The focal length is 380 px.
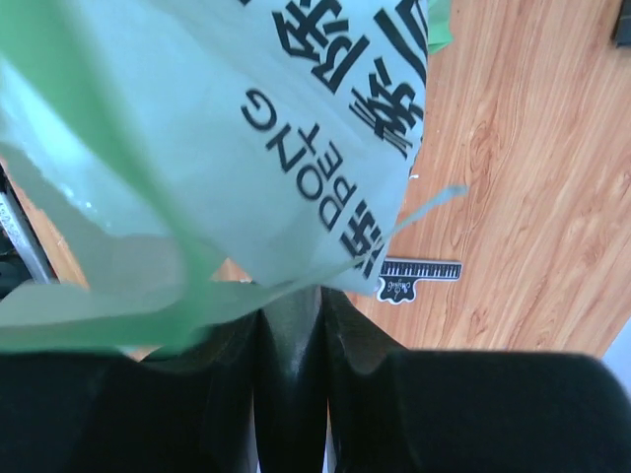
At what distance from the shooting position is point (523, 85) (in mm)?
307

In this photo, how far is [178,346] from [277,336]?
27 mm

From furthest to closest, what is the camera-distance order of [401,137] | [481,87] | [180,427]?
[481,87]
[401,137]
[180,427]

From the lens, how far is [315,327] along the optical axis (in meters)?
0.102

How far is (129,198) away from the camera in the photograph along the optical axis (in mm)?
69

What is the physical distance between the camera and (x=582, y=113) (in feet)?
1.106

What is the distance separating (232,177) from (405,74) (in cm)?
6.1

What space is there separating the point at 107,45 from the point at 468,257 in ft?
1.334

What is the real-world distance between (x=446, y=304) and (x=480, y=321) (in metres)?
0.073

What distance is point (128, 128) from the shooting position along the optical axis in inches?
2.48

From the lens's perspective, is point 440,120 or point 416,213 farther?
point 416,213

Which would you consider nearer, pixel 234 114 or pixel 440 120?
pixel 234 114

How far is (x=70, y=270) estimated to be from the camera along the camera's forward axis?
1.004 ft

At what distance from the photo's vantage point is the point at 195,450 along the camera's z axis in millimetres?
62

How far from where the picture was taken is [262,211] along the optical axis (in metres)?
0.076

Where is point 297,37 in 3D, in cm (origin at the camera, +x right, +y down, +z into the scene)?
(-0.3, -4.3, 8.4)

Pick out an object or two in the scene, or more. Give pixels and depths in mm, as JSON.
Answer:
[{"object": "small black printed tag", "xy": [419, 271], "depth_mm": 389}]

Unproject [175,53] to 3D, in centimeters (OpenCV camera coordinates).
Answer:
(-2.3, -3.0, 6.3)
